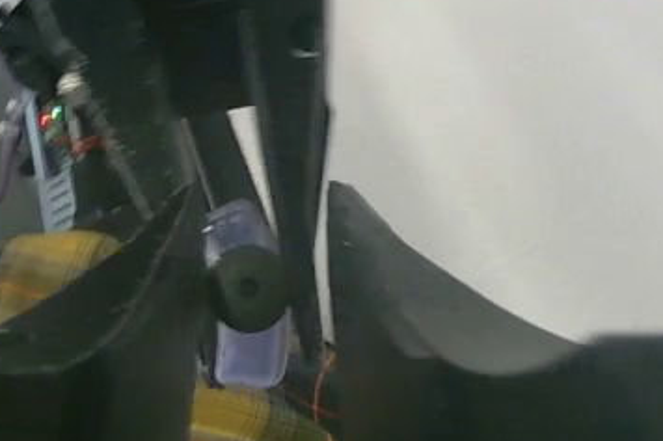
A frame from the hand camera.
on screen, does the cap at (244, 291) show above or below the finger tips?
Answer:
Below.
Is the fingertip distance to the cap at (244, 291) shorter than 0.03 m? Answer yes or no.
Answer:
Yes.
